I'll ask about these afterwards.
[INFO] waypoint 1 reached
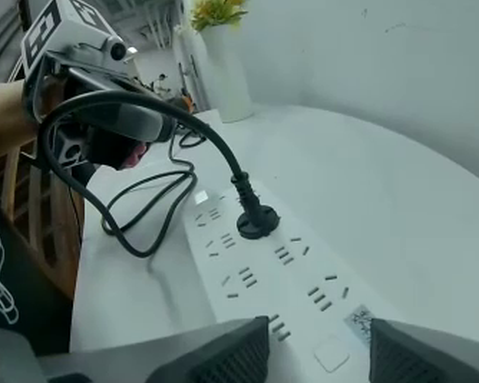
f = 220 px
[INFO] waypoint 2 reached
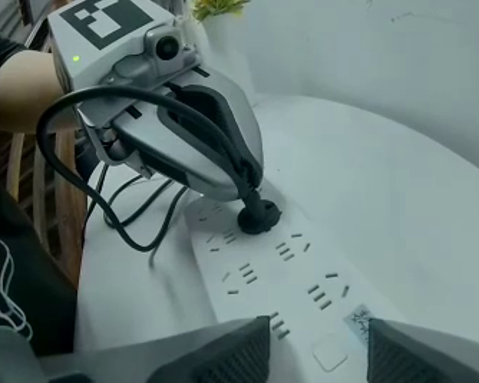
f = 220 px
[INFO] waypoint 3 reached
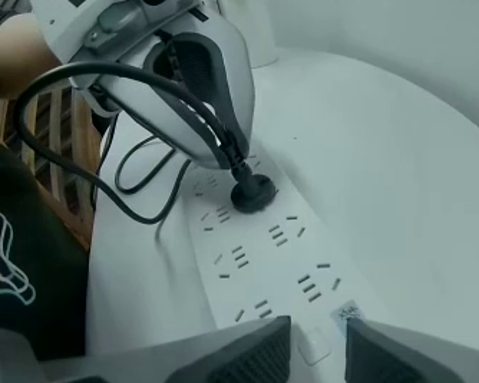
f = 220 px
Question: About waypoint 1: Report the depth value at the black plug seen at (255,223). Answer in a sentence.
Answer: That's 170 mm.

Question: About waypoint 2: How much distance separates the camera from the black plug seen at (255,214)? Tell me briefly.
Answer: About 166 mm.

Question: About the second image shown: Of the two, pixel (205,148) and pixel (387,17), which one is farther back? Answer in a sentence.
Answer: That would be pixel (387,17).

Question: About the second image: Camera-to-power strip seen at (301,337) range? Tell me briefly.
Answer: 104 mm or so.

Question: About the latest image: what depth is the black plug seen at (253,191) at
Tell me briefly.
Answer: Roughly 159 mm from the viewpoint.

